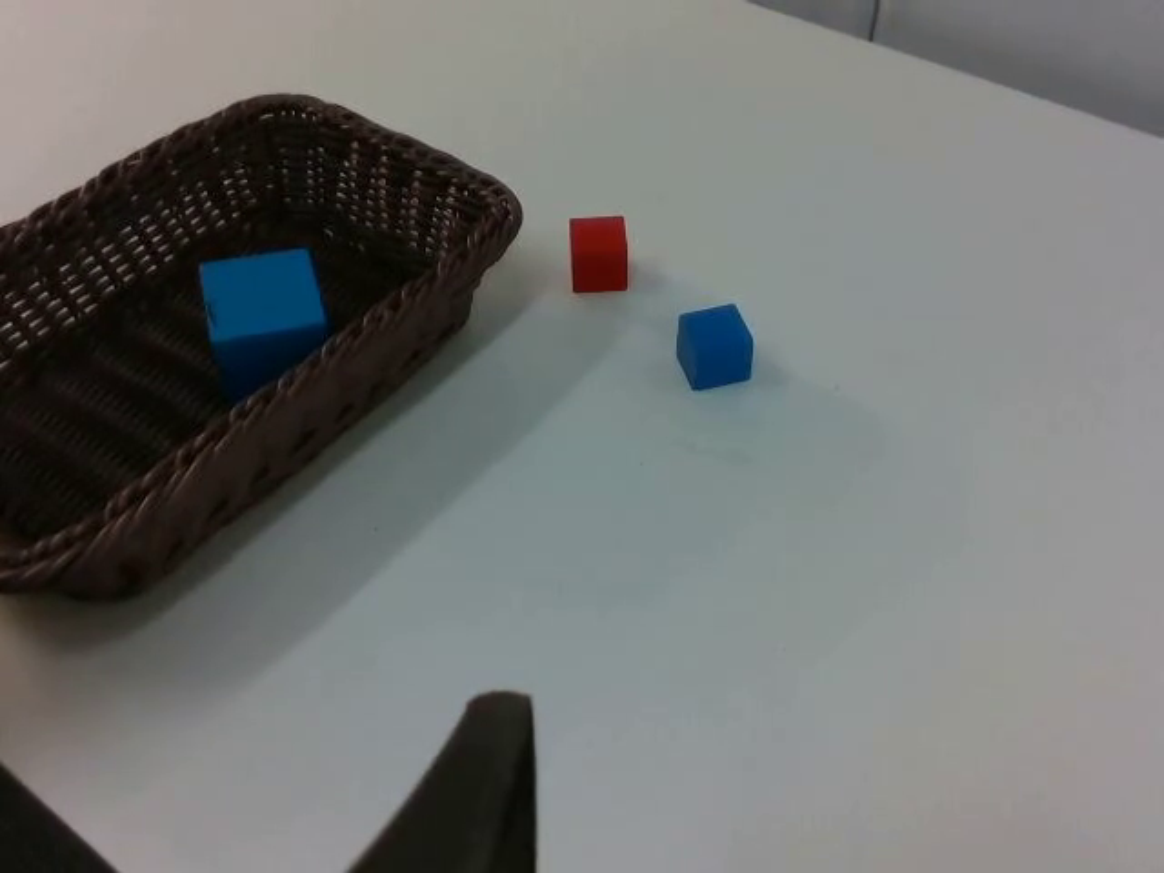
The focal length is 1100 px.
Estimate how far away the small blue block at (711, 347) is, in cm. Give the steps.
Physical size: about 3.8 cm
Edges: (677, 354), (752, 339)
Size in pixels = sqrt((752 - 677)^2 + (354 - 339)^2) = 76 px
Depth = focal length * physical size / size in pixels = 1100 * 3.8 / 76 = 55.0 cm
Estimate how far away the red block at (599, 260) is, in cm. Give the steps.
Physical size: about 3.8 cm
Edges: (597, 217), (601, 291)
Size in pixels = sqrt((601 - 597)^2 + (291 - 217)^2) = 74 px
Depth = focal length * physical size / size in pixels = 1100 * 3.8 / 74 = 56.5 cm
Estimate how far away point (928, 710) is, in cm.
42.3
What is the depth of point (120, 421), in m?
0.517
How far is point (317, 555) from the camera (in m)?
0.471
